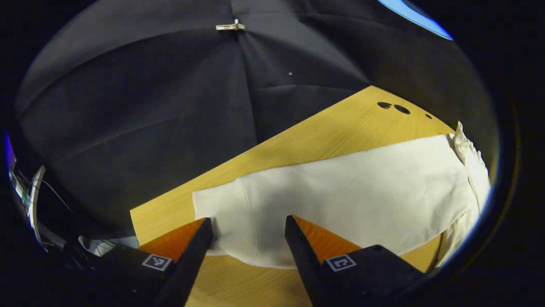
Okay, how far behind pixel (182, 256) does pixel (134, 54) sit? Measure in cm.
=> Pixel (134, 54) is farther by 19.7 cm.
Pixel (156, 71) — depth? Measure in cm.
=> Looks like 35.2 cm.
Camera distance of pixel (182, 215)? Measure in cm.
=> Estimated at 15.3 cm.
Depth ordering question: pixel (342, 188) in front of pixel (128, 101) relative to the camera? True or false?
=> true
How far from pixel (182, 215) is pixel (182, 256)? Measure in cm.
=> Roughly 9.3 cm.
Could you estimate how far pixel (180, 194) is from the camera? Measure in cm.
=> Estimated at 17.5 cm.
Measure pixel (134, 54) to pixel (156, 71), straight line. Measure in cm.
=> It comes to 11.3 cm.
